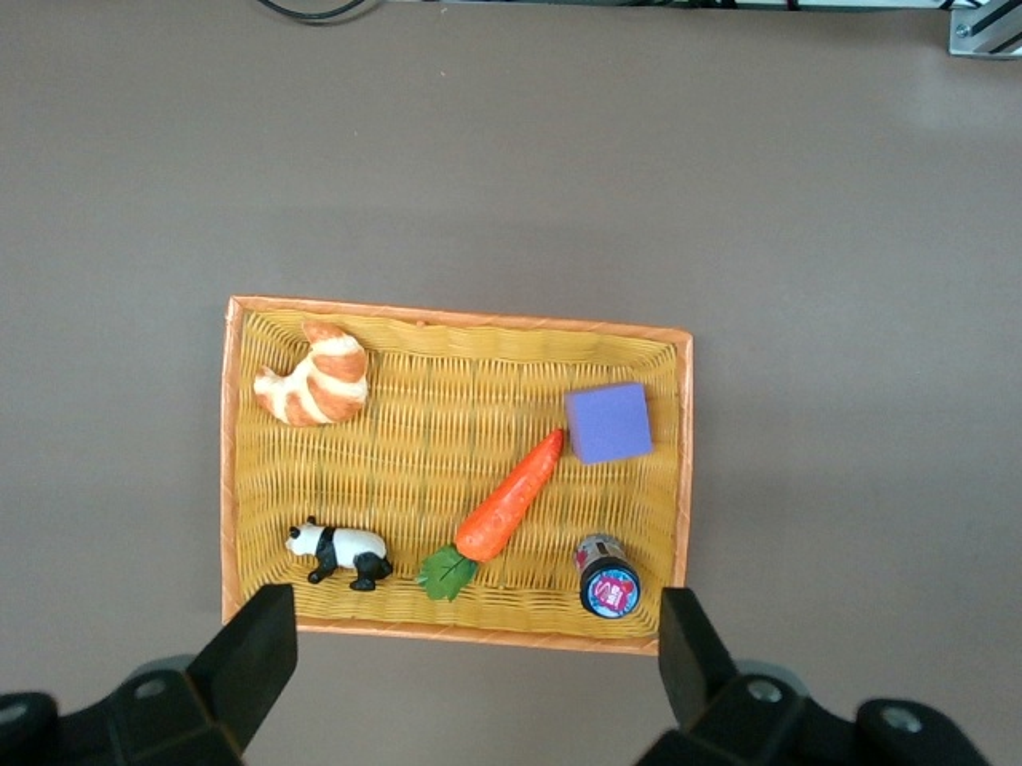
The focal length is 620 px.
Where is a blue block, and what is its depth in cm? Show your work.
Position in the image: (609, 418)
Edge pixels: (568, 430), (647, 417)
Span in the image = √((647 − 568)² + (430 − 417)²) = 80 px
Real span ≈ 6.7 cm
Distance from the camera = focal length × real span / span in the image = 620 × 6.7 / 80 = 51.9 cm
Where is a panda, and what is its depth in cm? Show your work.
Position in the image: (353, 549)
Edge pixels: (286, 542), (390, 571)
Span in the image = √((390 − 286)² + (571 − 542)²) = 108 px
Real span ≈ 9.7 cm
Distance from the camera = focal length × real span / span in the image = 620 × 9.7 / 108 = 55.7 cm
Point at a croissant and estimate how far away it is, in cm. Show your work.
Position in the image: (324, 390)
Edge pixels: (282, 420), (355, 340)
Span in the image = √((355 − 282)² + (420 − 340)²) = 108 px
Real span ≈ 9.5 cm
Distance from the camera = focal length × real span / span in the image = 620 × 9.5 / 108 = 54.5 cm
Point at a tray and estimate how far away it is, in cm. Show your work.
Position in the image: (467, 386)
Edge pixels: (223, 458), (689, 493)
Span in the image = √((689 − 223)² + (493 − 458)²) = 467 px
Real span ≈ 39.5 cm
Distance from the camera = focal length × real span / span in the image = 620 × 39.5 / 467 = 52.4 cm
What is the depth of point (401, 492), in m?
0.58
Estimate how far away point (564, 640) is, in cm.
53.1
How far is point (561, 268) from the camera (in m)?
0.58
